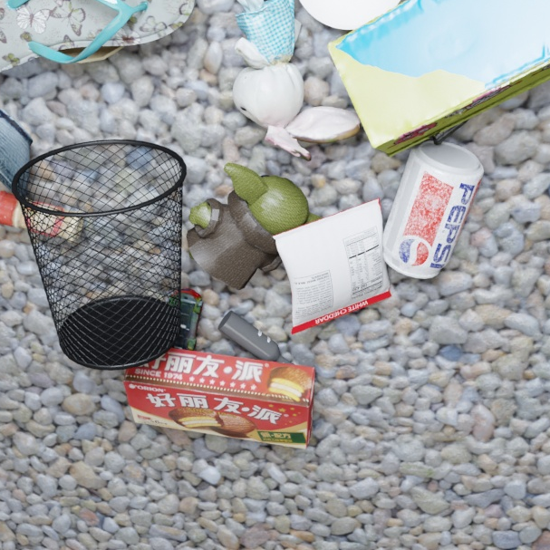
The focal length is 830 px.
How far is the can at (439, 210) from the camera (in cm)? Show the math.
Edges: (454, 143), (403, 274)
True size ≈ 15.2 cm
Size in pixels = sqrt((454 - 403)^2 + (274 - 143)^2) = 141 px
Distance = focal length * true size / size in pixels = 830 * 15.2 / 141 = 89.5 cm
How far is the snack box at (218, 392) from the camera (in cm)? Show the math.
Edges: (123, 383), (311, 409)
True size ≈ 24.5 cm
Size in pixels = sqrt((311 - 123)^2 + (409 - 383)^2) = 190 px
Distance = focal length * true size / size in pixels = 830 * 24.5 / 190 = 107.0 cm
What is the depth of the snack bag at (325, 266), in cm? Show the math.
Edges: (278, 254), (382, 217)
True size ≈ 12.6 cm
Size in pixels = sqrt((382 - 278)^2 + (254 - 217)^2) = 110 px
Distance = focal length * true size / size in pixels = 830 * 12.6 / 110 = 95.1 cm
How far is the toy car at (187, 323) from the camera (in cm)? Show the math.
Edges: (192, 289), (186, 349)
True size ≈ 7.7 cm
Size in pixels = sqrt((192 - 186)^2 + (349 - 289)^2) = 60 px
Distance = focal length * true size / size in pixels = 830 * 7.7 / 60 = 106.5 cm
